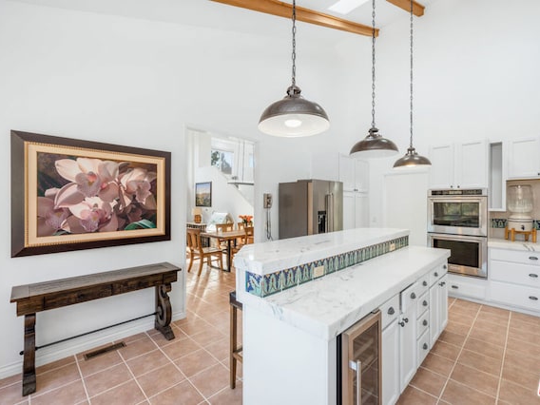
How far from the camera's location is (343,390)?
50.1 inches

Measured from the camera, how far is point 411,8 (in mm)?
4292

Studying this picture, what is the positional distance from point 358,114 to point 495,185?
284cm

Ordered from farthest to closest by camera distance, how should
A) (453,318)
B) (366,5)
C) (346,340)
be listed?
(366,5) > (453,318) > (346,340)

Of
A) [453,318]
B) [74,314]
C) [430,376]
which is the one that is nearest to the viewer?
[430,376]

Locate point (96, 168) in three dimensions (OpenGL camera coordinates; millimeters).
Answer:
(-1723, 336, -2713)

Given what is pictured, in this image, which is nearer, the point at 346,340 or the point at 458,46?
the point at 346,340

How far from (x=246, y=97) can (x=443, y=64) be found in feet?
11.4

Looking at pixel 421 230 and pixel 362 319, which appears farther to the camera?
pixel 421 230

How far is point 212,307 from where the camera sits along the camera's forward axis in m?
3.71

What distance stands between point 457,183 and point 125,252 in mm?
4519

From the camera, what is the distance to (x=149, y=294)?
313cm

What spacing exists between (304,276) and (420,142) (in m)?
4.19

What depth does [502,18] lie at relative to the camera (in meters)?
3.83

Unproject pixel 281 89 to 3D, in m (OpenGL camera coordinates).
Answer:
(0.20, 1.85, -4.37)

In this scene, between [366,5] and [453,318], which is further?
[366,5]

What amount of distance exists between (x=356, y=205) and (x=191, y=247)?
3.32 m

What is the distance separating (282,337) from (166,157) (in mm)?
2467

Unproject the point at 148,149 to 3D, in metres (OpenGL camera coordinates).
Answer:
(-1.35, 0.59, -3.03)

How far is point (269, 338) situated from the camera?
1.52m

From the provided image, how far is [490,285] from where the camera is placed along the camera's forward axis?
3574 millimetres

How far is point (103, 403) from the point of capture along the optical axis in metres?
2.00

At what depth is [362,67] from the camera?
5483mm
